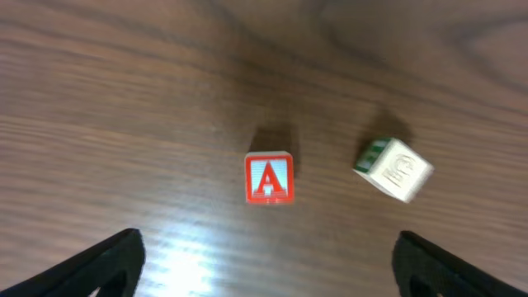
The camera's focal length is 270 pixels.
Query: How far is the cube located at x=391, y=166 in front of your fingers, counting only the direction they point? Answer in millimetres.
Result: ~77 millimetres
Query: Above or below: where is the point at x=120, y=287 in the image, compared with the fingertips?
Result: Below
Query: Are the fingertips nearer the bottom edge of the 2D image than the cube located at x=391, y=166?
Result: Yes
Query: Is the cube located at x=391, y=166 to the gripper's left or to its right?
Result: Right
